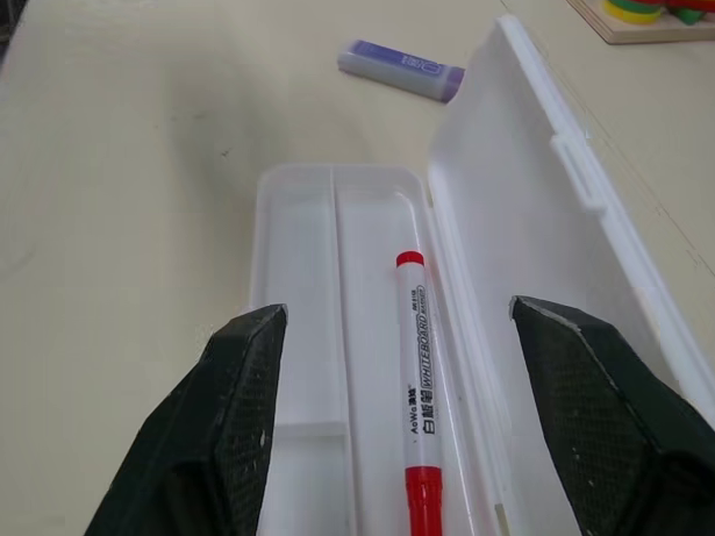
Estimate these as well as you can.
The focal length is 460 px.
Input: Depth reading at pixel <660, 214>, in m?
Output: 0.254 metres
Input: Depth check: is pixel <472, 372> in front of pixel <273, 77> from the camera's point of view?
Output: yes
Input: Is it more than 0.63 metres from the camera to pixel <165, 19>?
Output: no
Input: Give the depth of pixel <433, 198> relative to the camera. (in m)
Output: 0.230 metres
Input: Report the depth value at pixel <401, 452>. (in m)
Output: 0.170 metres
